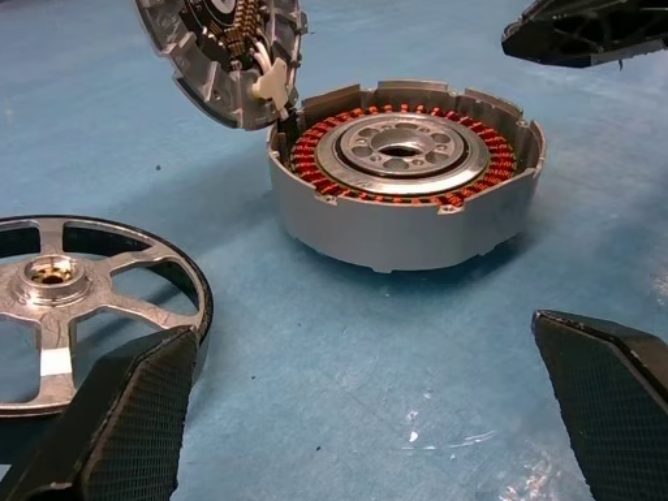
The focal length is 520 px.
Operator: Range to the rotor at column 44, row 302? [m] Answer in a sentence.
Robot: The depth of the rotor at column 44, row 302 is 0.123 m.
Operator: What's farther from the viewpoint: point column 654, row 275 or point column 586, row 146? Answer in a sentence.
Robot: Comparing point column 586, row 146 and point column 654, row 275, the more distant object is point column 586, row 146.
Operator: How far away does point column 483, row 154 sit from the point where this was shot? [m] Answer in a sentence.
Robot: Point column 483, row 154 sits 0.177 m from the camera.
Operator: Which one is deeper in the image, point column 436, row 76 or point column 400, row 437? Answer in a sentence.
Robot: Between point column 400, row 437 and point column 436, row 76, the greater distance from the camera belongs to point column 436, row 76.
